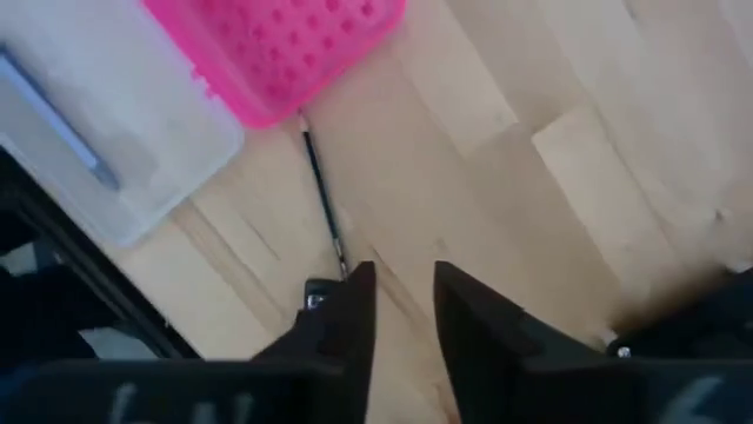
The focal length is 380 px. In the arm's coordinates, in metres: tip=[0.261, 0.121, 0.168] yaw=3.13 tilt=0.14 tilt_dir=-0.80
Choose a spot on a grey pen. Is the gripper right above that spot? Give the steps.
Grey pen: pixel (12, 71)
Spot straight below the gripper: (416, 175)
Offset right in the picture ~ -0.291 m
Offset up in the picture ~ 0.074 m
Picture right, in the arm's axes = (cos(yaw), sin(yaw)) = (cos(3.13), sin(3.13)) = (-1.000, 0.012)
Picture up, in the arm's axes = (-sin(yaw), cos(yaw)) = (-0.012, -1.000)
Move = offset right * picture right + offset up * picture up = -0.291 * (-1.000, 0.012) + 0.074 * (-0.012, -1.000) = (0.290, -0.077) m
Goal = tip + move = (0.261, 0.121) + (0.290, -0.077) = (0.551, 0.044) m
Distance to move = sqrt(0.290**2 + (-0.077)**2) = 0.300 m
Lined up (within 0.02 m)? 0.300 >= 0.02, so no
